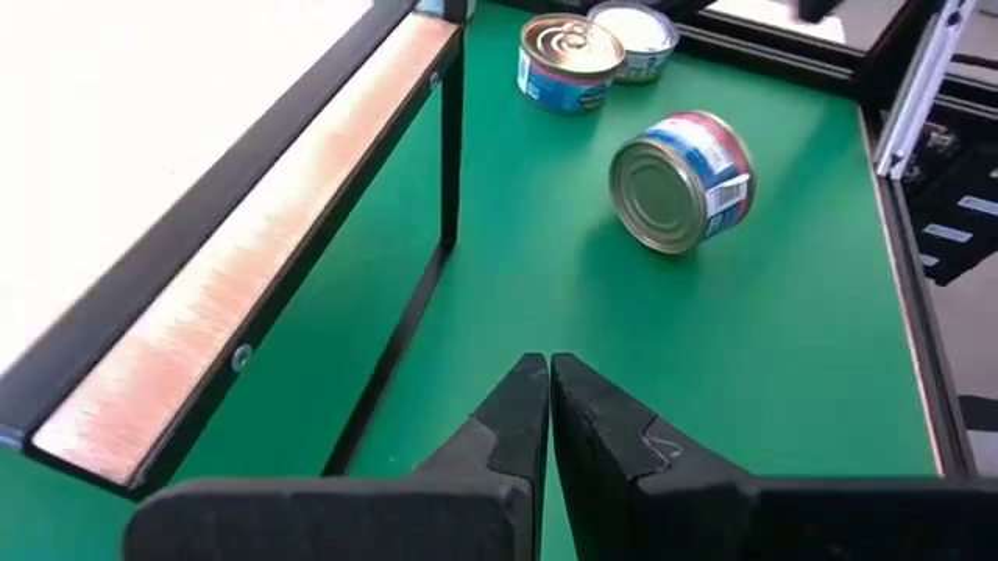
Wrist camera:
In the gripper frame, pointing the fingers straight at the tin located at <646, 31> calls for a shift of 4.6 in right and 4.5 in up.
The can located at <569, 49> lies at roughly 15.9 in from the camera.
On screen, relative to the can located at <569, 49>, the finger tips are lower.
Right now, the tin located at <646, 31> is 17.2 in from the gripper tips.
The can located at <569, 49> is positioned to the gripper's right.
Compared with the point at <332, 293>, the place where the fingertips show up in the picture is lower.
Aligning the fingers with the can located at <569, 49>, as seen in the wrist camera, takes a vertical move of 3.8 in up.
